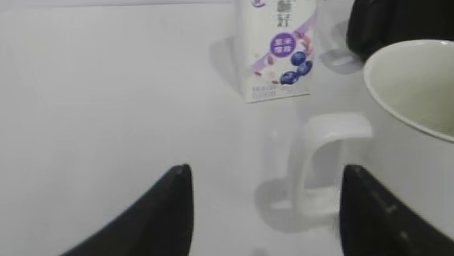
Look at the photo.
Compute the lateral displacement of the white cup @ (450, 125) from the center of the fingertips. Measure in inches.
right by 4.0
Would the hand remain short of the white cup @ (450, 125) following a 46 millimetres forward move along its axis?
yep
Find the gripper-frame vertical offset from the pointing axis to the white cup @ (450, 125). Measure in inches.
down by 0.9
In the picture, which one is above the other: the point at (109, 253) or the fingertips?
the fingertips
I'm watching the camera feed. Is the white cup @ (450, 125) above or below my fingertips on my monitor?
above
